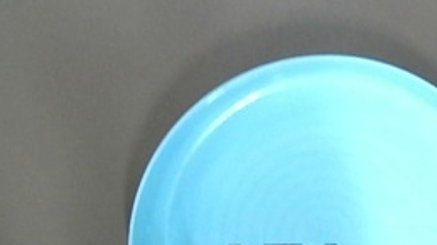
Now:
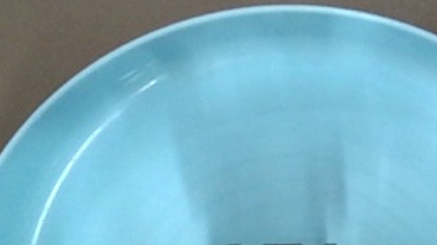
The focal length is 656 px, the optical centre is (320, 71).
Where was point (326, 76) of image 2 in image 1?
[334, 93]
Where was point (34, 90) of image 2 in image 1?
[161, 112]
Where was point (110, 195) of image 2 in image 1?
[213, 170]
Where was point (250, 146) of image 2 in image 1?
[293, 135]
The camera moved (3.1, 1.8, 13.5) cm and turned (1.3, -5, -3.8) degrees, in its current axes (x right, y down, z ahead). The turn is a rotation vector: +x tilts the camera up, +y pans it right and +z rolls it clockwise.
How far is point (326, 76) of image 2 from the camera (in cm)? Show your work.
Match in image 1: (334, 93)
Lens distortion: small
Without the rotation = (334, 93) rotated by (-1.3, 5, 3.8) degrees = (390, 111)
Shift in x = 390 - 326 = 64 px
Pixels from centre = 390 - 320 = 70 px
Depth = (focal length * move right - pixels from centre * move ahead) / shift = (656 * 3.1 - 70 * 13.5) / 64 = (2033.6 - 945) / 64 = 1088.6 / 64 = 17.0 cm
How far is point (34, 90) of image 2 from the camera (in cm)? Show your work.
Match in image 1: (161, 112)
Lens distortion: small
Without the rotation = (161, 112) rotated by (-1.3, 5, 3.8) degrees = (217, 118)
Shift in x = 217 - 34 = 183 px
Pixels from centre = 217 - 320 = -103 px
Depth = (focal length * move right - pixels from centre * move ahead) / shift = (656 * 3.1 - (-103) * 13.5) / 183 = (2033.6 - (-1390.5)) / 183 = 3424.1 / 183 = 18.7 cm
